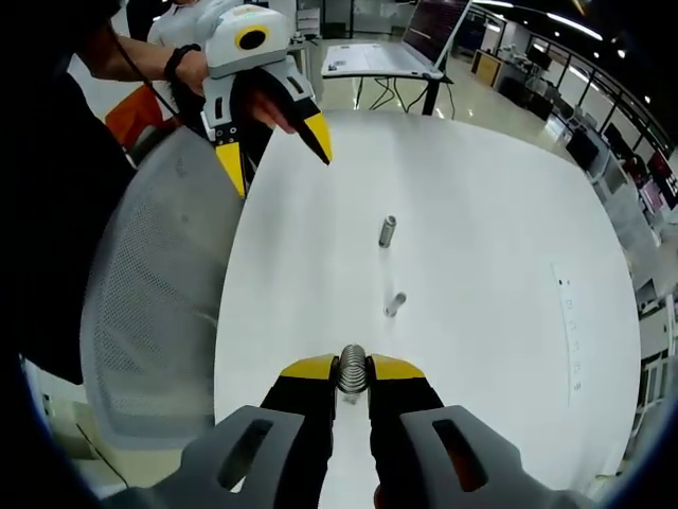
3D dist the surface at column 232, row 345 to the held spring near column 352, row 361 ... 20.6 cm
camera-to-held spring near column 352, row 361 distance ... 11.5 cm
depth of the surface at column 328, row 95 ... 207.0 cm
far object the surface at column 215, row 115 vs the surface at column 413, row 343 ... the surface at column 413, row 343
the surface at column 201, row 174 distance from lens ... 27.9 cm
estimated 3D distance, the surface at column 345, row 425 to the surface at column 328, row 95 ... 278.6 cm
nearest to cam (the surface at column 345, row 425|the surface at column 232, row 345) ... the surface at column 345, row 425
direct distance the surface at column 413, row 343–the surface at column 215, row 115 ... 31.8 cm
